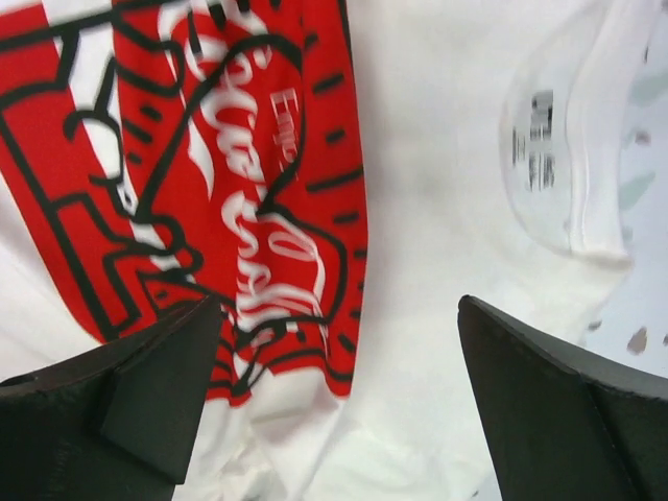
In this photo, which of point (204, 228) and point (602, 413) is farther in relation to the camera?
point (204, 228)

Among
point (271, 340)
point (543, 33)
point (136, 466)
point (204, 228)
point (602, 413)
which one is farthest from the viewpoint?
point (271, 340)

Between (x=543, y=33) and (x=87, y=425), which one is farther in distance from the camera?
(x=543, y=33)

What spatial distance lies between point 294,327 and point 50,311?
166 millimetres

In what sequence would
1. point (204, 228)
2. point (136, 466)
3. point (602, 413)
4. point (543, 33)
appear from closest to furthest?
point (602, 413)
point (136, 466)
point (543, 33)
point (204, 228)

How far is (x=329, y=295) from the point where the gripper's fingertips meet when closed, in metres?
0.089

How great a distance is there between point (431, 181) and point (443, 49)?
0.065 m

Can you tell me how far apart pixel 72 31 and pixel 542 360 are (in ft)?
0.802

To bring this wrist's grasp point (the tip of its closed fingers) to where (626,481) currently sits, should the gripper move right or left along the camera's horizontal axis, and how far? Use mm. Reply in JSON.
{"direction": "right", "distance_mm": 47}

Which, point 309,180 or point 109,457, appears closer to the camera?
point 109,457

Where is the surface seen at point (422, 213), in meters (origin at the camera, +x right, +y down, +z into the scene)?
(0.045, -0.025, 0.232)

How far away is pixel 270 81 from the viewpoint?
0.202m

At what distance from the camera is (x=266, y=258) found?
0.244m

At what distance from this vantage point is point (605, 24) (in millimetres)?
188

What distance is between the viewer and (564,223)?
0.231 meters

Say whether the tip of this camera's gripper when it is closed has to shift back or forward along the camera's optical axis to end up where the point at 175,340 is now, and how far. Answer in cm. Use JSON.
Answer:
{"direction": "back", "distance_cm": 4.1}

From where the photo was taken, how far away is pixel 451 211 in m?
0.231

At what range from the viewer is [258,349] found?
27.5cm

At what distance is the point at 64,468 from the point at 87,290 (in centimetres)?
23.0

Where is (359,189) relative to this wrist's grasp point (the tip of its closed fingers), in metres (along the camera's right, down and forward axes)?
(0.010, -0.052, 0.057)

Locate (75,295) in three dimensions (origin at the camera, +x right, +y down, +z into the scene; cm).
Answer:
(-17.4, 2.5, 26.5)

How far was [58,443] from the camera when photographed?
0.211 feet

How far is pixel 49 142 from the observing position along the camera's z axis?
0.727 ft

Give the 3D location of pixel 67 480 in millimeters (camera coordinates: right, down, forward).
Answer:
(-46, 38, 68)

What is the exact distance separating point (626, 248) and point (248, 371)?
24.9 cm

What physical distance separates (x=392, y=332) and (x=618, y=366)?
0.617ft

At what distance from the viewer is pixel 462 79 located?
201 mm
